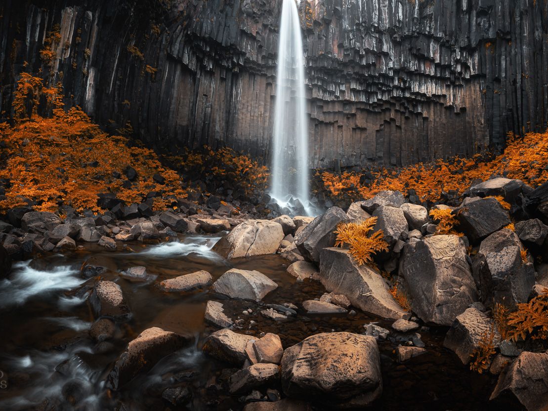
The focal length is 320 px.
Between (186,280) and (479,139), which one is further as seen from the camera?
(479,139)

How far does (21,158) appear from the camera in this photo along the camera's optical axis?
12.7 m

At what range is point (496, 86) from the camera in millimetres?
21446

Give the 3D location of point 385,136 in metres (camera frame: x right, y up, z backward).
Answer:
(9.21, 5.71, -26.29)

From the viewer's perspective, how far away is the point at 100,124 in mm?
16775

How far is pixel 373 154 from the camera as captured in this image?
26422 millimetres

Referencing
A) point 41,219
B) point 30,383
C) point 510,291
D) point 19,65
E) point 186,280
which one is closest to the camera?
point 30,383

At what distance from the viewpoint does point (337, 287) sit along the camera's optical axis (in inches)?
266

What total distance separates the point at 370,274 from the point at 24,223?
10.3m

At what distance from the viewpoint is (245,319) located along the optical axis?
5.57m

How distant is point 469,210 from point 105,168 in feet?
48.1

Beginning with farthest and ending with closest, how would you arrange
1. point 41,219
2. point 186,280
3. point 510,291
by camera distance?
point 41,219
point 186,280
point 510,291

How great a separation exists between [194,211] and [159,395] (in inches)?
498

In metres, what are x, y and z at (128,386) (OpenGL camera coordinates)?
(-1.74, -2.16, -3.89)

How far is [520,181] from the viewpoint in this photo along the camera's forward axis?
275 inches

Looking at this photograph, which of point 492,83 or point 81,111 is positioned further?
point 492,83

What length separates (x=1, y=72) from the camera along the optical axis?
45.2 ft

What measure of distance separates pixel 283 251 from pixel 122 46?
48.9 ft

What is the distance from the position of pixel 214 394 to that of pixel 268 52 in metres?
24.1

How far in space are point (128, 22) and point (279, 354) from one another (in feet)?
62.2

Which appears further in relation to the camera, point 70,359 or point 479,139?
point 479,139

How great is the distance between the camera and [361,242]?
691 cm

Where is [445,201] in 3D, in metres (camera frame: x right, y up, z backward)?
(7.96, 0.17, -14.76)
